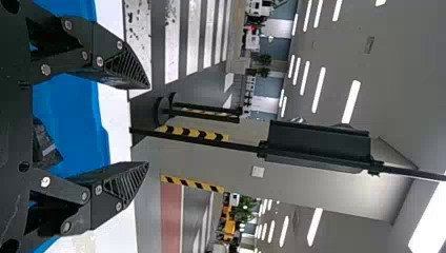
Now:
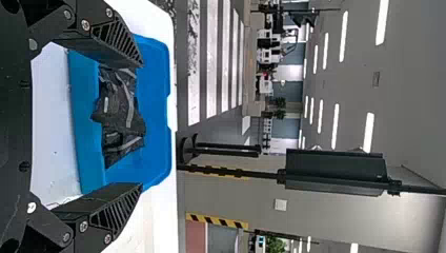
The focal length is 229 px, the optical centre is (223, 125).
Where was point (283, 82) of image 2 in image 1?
[271, 38]
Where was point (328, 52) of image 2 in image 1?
[322, 8]
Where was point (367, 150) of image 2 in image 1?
[347, 119]
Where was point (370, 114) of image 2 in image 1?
[356, 82]
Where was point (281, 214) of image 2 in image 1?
[258, 180]
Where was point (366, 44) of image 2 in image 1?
[364, 4]
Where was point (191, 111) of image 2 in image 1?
[169, 67]
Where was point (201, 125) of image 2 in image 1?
[180, 83]
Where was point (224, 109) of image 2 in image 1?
[206, 65]
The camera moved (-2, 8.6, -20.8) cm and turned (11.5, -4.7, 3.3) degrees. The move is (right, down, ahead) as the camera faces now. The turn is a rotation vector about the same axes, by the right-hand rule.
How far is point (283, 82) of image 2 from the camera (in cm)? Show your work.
Same point in image 1: (271, 38)
Lens distortion: small
With the camera's turn undone = (271, 38) rotated by (-11.5, 4.7, -3.3) degrees = (284, 83)
Disparity in x = 284 − 283 = 1 px, too small to triangulate
Depth by eye ≈ 1130.3 cm
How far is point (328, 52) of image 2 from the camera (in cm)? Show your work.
Same point in image 1: (322, 8)
Lens distortion: small
With the camera's turn undone = (322, 8) rotated by (-11.5, 4.7, -3.3) degrees = (331, 53)
Disparity in x = 331 − 328 = 3 px, too small to triangulate
Depth by eye ≈ 739.3 cm
